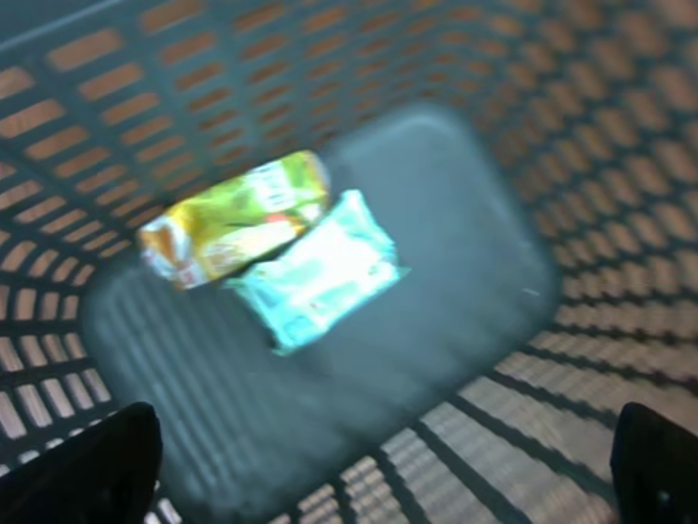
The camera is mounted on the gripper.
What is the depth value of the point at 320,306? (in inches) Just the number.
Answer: 14.3
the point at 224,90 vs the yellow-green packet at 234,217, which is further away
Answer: yellow-green packet at 234,217
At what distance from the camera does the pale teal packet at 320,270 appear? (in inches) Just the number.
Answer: 14.3
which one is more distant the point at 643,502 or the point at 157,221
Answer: point at 157,221
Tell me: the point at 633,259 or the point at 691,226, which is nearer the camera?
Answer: point at 691,226
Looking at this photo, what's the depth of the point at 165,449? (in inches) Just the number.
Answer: 14.2
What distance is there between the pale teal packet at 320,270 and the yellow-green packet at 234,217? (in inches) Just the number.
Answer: 2.9
